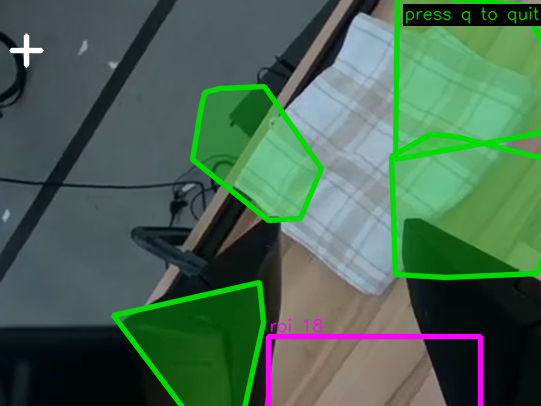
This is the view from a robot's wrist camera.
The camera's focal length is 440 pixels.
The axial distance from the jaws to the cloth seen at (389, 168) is 309 mm.
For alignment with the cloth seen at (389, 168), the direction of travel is right.
